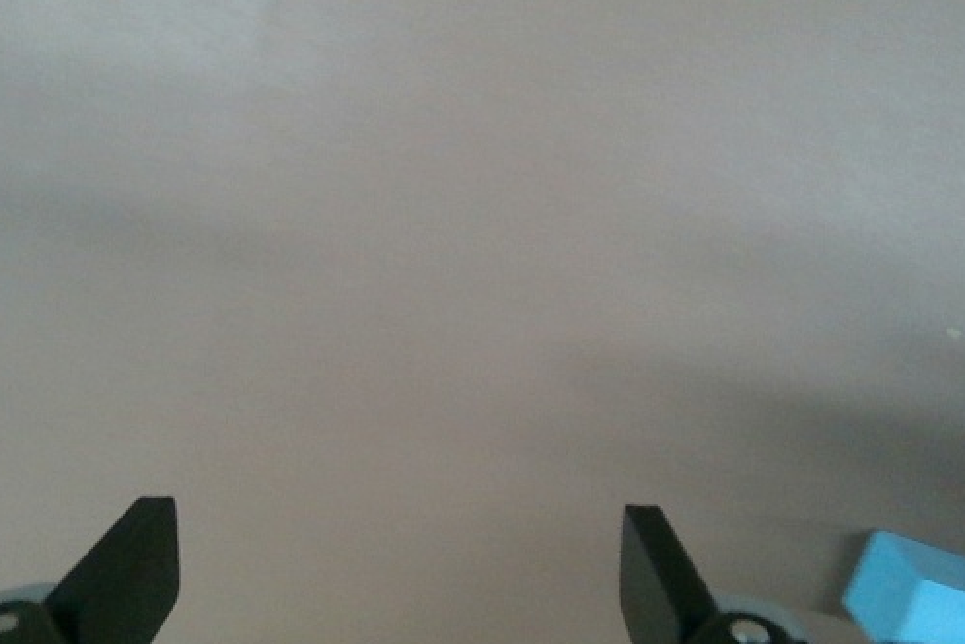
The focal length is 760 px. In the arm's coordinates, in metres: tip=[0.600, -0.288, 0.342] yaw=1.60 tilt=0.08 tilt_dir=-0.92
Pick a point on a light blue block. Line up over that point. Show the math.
Light blue block: pixel (915, 594)
Spot straight below the gripper: (467, 285)
Gap right in the image ≈ 0.275 m
Gap up in the image ≈ -0.187 m
Image right, in the arm's axes = (cos(yaw), sin(yaw)) = (cos(1.60), sin(1.60)) = (-0.029, 1.000)
Image up, in the arm's axes = (-sin(yaw), cos(yaw)) = (-1.000, -0.029)
Move = gap right · image right + gap up · image up = 0.275 · (-0.029, 1.000) + (-0.187) · (-1.000, -0.029) = (0.179, 0.280) m
Goal = tip + move = (0.600, -0.288) + (0.179, 0.280) = (0.779, -0.008) m
Distance to move = √(0.179² + 0.280²) = 0.332 m
Lined up before the move (within 0.02 m)? 0.332 ≥ 0.02, so no
